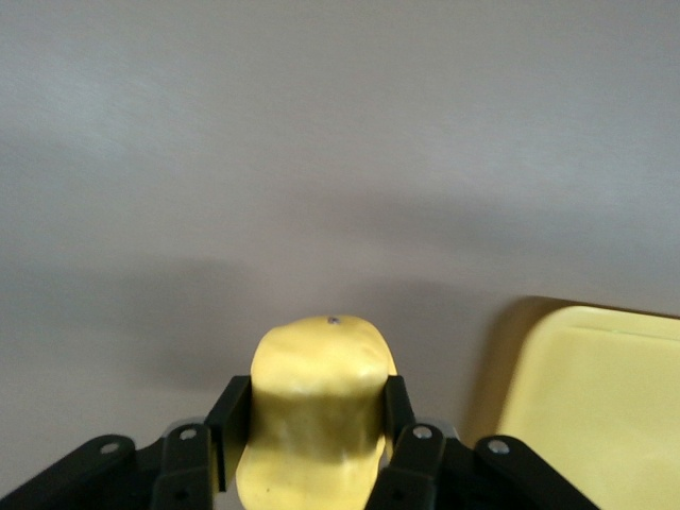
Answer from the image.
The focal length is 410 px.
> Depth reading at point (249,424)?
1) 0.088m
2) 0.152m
2)
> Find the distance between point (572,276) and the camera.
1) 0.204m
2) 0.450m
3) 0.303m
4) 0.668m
3)
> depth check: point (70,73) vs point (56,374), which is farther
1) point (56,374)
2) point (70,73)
1)
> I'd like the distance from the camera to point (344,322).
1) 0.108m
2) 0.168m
2)
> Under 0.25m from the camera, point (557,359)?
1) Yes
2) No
2)
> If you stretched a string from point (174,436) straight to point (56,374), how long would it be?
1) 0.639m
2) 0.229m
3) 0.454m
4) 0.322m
2)
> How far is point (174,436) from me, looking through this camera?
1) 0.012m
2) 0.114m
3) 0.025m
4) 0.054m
2)
